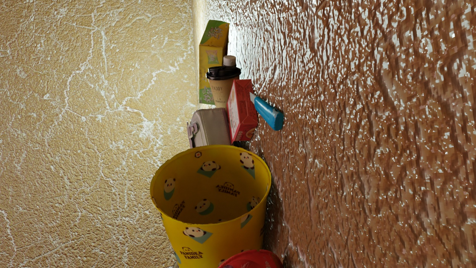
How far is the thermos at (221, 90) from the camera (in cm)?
91.0
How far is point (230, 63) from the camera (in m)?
0.967
